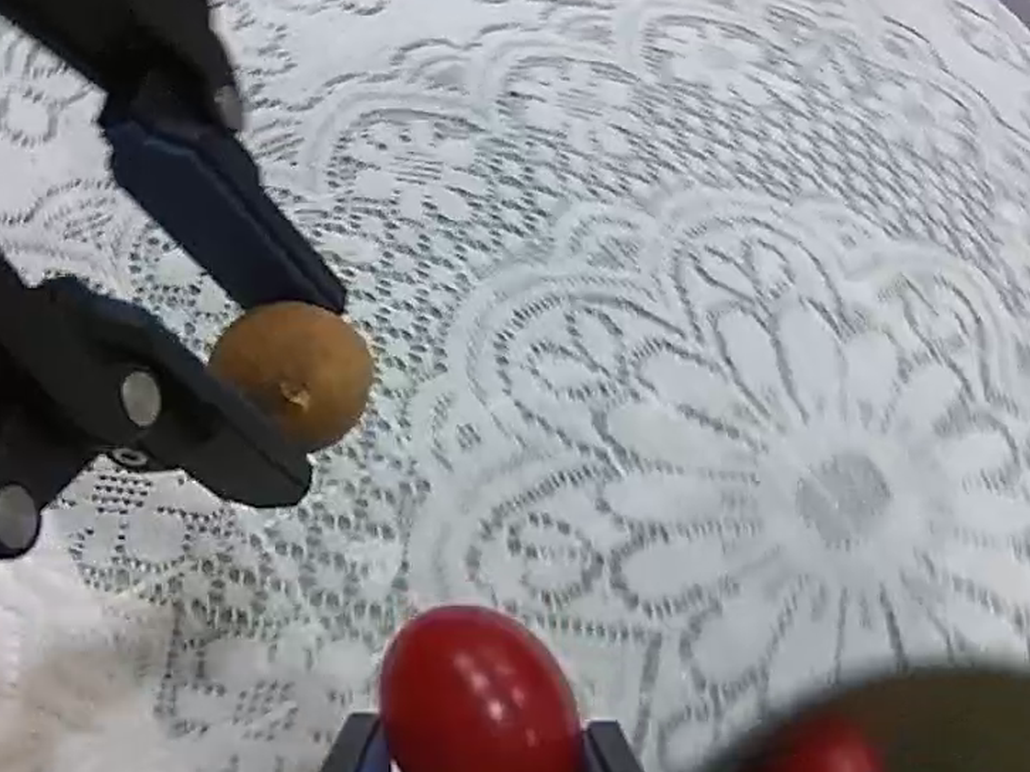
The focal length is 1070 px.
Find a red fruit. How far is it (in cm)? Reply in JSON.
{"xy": [822, 765], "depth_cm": 20.0}
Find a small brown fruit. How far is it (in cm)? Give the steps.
Position in the image: (301, 362)
Edges: (241, 315), (361, 413)
Size in pixels = sqrt((361 - 241)^2 + (413 - 315)^2) = 155 px
True size ≈ 2.5 cm
Depth = focal length * true size / size in pixels = 1070 * 2.5 / 155 = 17.3 cm
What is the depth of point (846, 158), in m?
0.39
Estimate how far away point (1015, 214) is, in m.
0.40
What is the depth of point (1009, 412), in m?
0.34
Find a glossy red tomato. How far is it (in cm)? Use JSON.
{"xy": [483, 727], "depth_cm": 13.9}
